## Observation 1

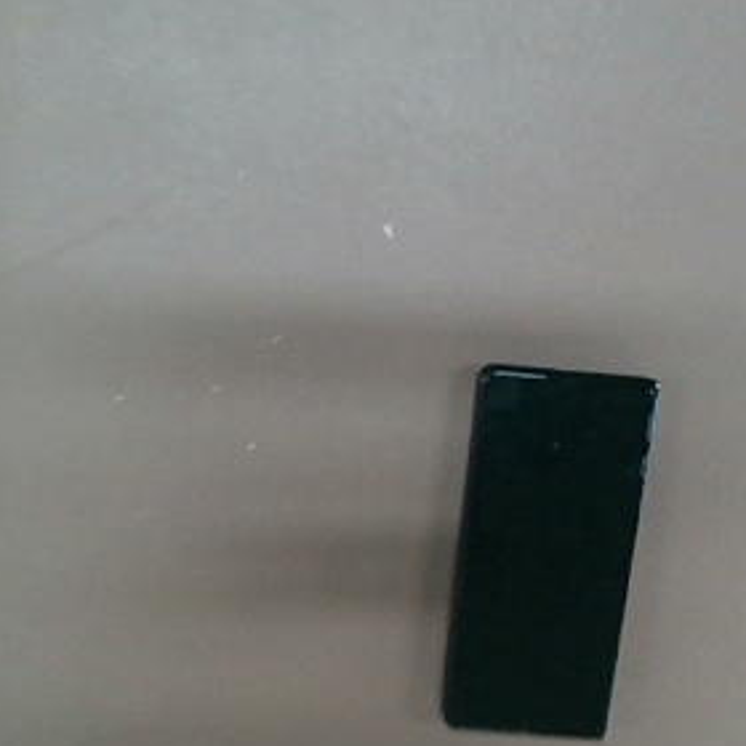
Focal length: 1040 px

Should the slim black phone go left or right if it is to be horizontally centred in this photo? left
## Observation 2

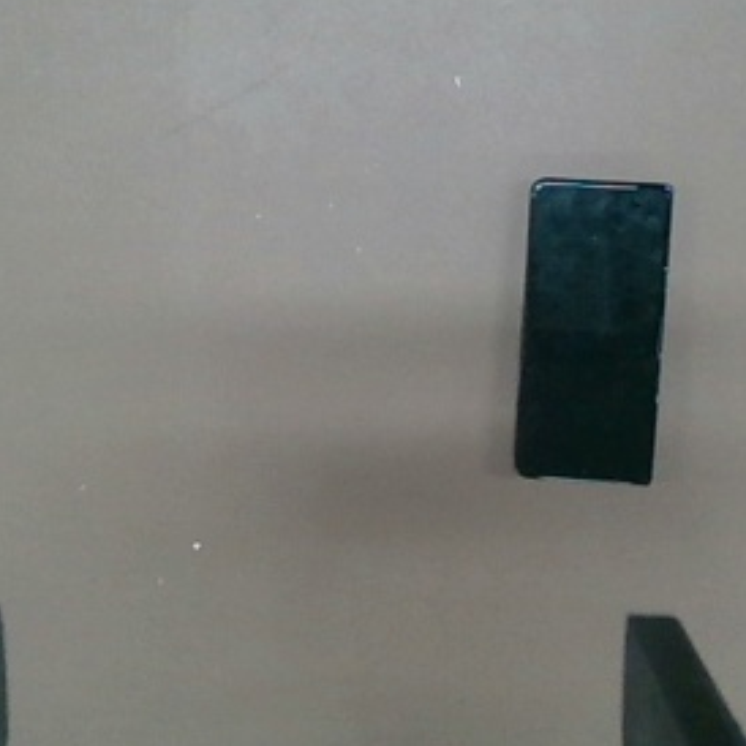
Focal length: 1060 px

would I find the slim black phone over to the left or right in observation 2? right
